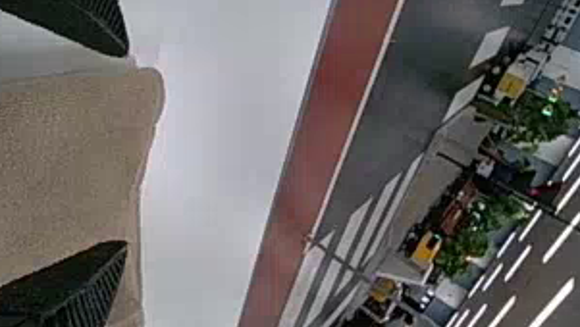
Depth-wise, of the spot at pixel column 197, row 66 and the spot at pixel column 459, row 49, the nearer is the spot at pixel column 197, row 66.
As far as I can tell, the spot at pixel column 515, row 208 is 9.24 m from the camera.
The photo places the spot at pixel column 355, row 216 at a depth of 4.75 m.
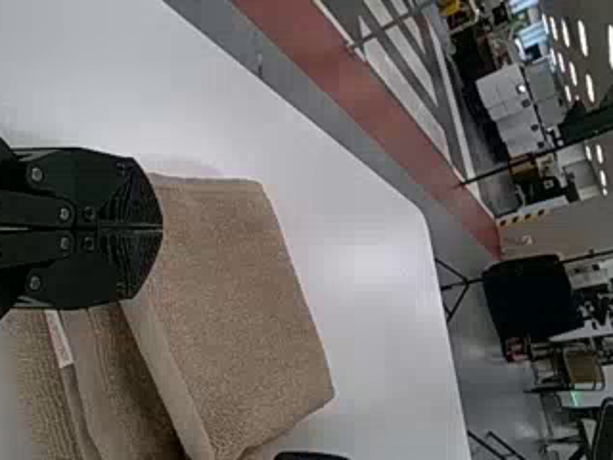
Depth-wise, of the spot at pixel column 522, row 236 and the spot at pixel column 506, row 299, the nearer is the spot at pixel column 506, row 299.
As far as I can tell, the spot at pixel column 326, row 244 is 0.46 m from the camera.
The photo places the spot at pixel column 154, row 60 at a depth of 0.33 m.
